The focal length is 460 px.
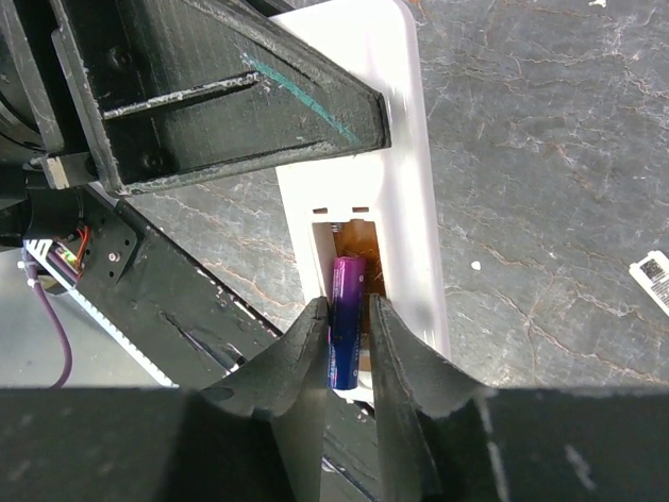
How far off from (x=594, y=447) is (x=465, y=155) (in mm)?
343

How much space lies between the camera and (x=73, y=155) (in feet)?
0.457

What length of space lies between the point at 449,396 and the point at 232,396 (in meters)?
0.034

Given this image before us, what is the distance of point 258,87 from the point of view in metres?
0.124

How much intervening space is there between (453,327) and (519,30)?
0.229 metres

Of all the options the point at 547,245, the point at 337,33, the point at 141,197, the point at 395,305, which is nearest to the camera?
the point at 337,33

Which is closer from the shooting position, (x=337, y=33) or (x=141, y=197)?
(x=337, y=33)

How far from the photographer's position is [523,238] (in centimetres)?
33.8

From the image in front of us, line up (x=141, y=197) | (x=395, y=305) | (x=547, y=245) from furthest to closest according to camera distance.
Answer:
1. (x=141, y=197)
2. (x=547, y=245)
3. (x=395, y=305)

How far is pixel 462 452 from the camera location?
0.140ft

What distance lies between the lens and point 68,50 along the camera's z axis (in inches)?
5.13

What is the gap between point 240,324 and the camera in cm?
43.9

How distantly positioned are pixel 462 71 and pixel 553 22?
0.231ft

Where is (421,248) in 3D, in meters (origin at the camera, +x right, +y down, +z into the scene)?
(0.026, -0.001, 0.134)

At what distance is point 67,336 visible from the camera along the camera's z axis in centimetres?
52.8

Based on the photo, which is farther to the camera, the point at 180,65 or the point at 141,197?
the point at 141,197

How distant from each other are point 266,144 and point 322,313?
0.050 meters

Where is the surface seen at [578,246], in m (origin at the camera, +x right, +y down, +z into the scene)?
(0.176, -0.003, 0.324)

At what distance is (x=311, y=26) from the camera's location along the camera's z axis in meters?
0.122

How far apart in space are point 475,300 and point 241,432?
33.2 centimetres

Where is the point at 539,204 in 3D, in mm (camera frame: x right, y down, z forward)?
(152, -34, 333)

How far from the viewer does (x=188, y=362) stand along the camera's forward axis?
46.1 cm

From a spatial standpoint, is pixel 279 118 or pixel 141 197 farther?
pixel 141 197
